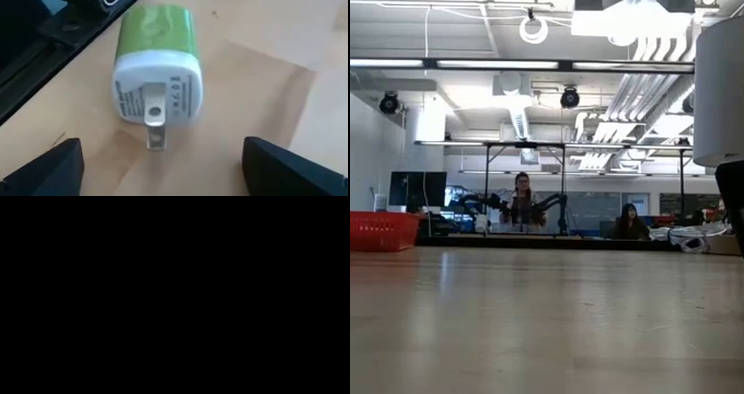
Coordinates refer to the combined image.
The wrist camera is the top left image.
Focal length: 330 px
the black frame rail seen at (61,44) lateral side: left
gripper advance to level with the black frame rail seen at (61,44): 4.9 cm
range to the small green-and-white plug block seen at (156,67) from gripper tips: 2.8 cm
